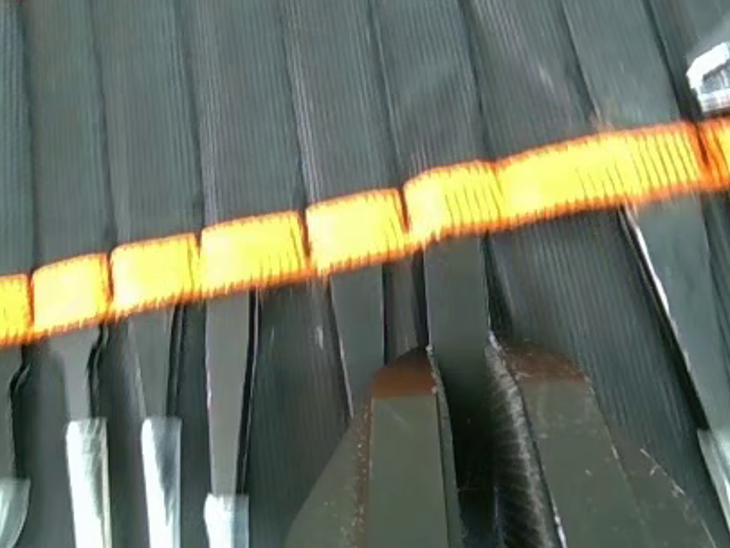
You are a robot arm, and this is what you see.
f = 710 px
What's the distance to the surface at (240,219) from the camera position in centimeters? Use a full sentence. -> The camera is separated from the surface at (240,219) by 11.4 cm.
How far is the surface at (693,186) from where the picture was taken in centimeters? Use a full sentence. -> Seen from the camera, the surface at (693,186) lies at a depth of 10.1 cm.
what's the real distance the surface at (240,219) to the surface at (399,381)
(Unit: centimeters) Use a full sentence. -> A string stretched from the surface at (240,219) to the surface at (399,381) would measure 4.4 cm.
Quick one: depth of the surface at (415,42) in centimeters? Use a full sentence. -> The surface at (415,42) has a depth from the camera of 11.5 cm.
